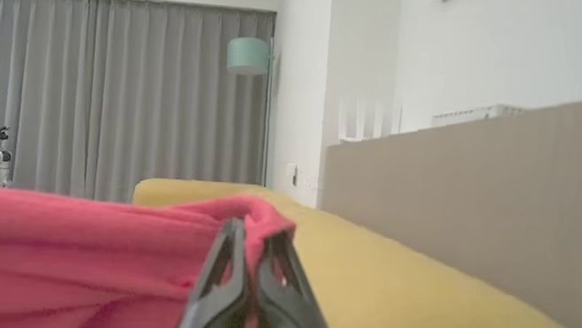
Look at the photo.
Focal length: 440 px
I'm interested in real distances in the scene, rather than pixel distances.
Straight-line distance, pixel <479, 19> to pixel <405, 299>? ~1.02 m
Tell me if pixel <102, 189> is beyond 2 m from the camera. Yes
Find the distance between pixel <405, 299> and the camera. ~0.42 m
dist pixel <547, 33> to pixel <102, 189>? ~3.20 m
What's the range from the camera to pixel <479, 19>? ~1.22 m
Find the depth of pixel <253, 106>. ~3.63 m
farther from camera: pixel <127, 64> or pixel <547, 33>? Pixel <127, 64>
